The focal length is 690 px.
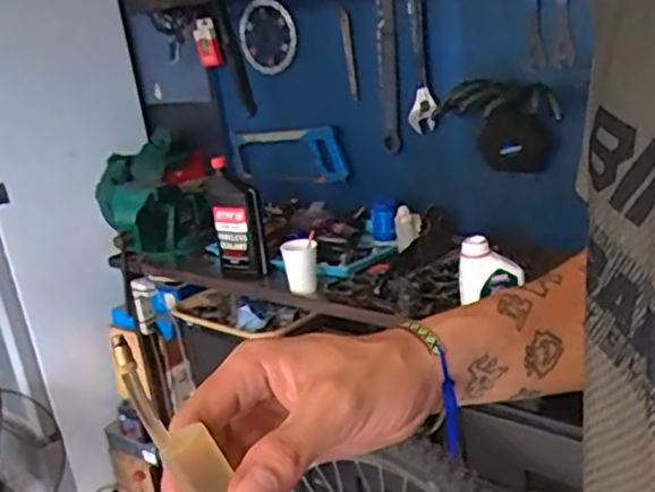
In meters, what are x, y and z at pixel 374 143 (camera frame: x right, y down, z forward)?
(0.109, -0.238, 1.599)

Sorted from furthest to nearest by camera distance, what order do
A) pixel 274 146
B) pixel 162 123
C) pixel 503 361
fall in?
pixel 162 123, pixel 274 146, pixel 503 361

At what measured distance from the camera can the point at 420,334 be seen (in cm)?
35.7

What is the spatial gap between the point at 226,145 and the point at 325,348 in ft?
5.75

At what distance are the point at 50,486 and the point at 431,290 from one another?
4.616ft

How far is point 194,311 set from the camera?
167.1cm

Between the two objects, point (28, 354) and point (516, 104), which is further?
point (28, 354)

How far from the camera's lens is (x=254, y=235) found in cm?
150.6

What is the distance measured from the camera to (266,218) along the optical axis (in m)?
1.73

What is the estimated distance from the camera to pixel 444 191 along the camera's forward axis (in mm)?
1467

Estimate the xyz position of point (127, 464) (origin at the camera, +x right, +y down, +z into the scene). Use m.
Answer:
(-0.616, 0.672, 2.127)

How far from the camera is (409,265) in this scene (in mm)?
1354

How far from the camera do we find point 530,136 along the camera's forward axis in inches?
52.83

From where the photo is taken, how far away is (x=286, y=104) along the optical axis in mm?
1829

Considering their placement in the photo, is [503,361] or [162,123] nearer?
[503,361]

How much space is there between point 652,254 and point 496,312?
0.14 m

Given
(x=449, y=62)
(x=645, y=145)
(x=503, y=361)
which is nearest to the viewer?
(x=645, y=145)

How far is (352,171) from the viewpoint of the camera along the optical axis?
5.588 feet

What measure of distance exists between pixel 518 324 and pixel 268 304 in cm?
118.4

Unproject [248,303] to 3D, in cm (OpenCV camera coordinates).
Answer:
(-17.7, 12.9, 155.4)

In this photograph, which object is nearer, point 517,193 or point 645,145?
point 645,145

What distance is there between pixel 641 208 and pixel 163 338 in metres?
1.80

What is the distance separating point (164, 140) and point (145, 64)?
0.25 metres
